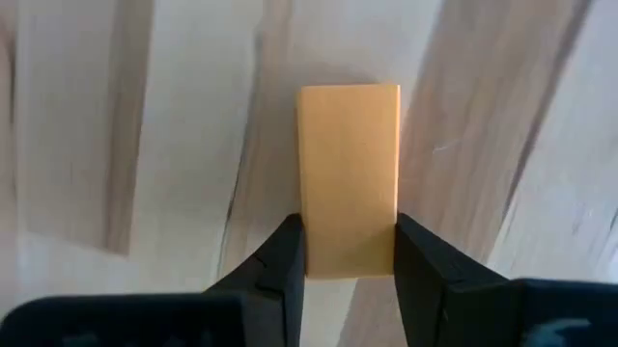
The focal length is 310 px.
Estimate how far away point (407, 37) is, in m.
0.101
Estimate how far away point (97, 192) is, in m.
0.118
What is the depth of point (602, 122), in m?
0.105
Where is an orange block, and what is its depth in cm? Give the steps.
Pixel: (349, 114)
Edges: (348, 86), (348, 277)
Apparent size = 277 - 86 = 191 px
True size ≈ 5.7 cm
Distance = focal length × true size / apparent size = 310 × 5.7 / 191 = 9.3 cm
